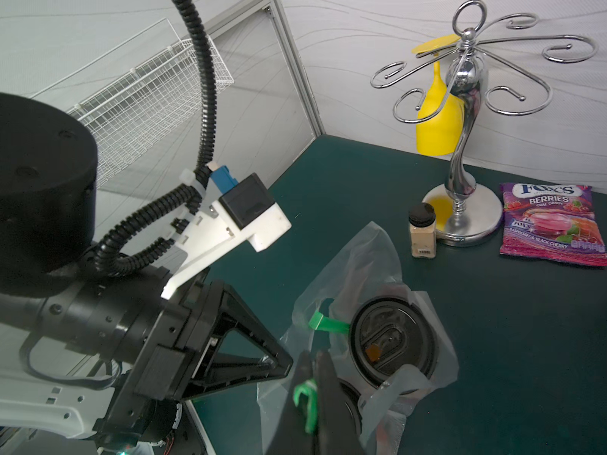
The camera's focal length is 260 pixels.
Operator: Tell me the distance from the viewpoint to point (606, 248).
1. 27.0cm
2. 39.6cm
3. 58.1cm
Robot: 2
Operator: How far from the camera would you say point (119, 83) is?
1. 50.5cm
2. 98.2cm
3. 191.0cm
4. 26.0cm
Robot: 1
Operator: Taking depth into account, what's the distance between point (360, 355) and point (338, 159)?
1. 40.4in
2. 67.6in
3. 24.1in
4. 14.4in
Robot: 3
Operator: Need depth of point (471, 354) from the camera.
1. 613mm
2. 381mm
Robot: 2
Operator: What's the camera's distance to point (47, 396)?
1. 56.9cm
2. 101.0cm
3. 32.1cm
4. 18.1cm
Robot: 3
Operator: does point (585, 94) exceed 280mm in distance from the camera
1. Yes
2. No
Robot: 1
